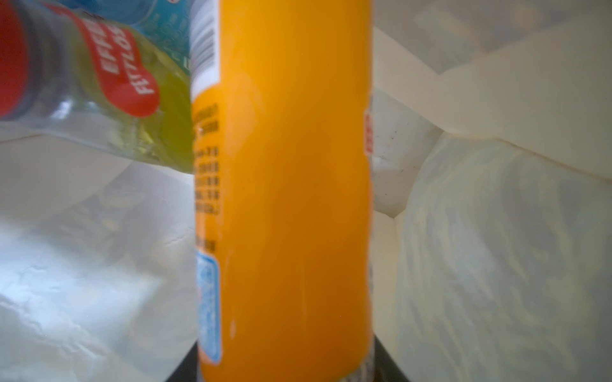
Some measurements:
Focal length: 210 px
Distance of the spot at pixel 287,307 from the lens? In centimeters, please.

It's about 5.6 centimeters away.

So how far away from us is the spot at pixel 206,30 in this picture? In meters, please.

Maybe 0.058 meters.

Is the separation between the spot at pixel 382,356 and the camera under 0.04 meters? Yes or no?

No

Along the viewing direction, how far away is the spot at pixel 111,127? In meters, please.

Depth: 0.080 meters.

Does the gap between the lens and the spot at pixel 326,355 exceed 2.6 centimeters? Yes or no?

Yes

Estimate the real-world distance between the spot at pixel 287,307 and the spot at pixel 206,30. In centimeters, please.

roughly 7.3 centimeters

